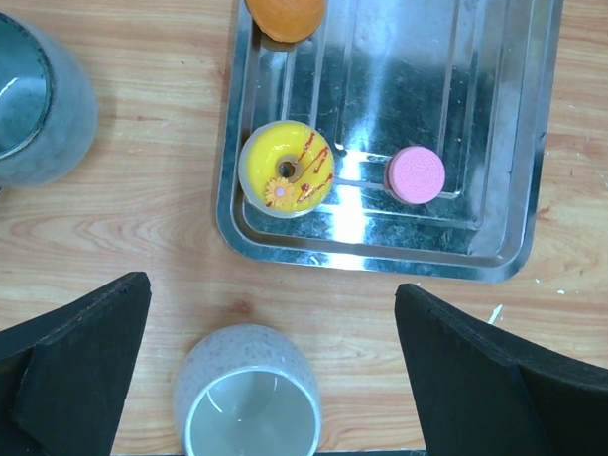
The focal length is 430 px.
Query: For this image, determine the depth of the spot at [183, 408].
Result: 9.4 inches
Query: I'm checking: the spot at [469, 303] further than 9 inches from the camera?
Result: yep
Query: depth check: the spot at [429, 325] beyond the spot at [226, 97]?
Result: nope
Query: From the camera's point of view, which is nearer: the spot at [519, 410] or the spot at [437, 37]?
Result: the spot at [519, 410]
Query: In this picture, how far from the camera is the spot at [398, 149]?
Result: 13.7 inches
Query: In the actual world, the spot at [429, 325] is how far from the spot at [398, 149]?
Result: 9.8 inches
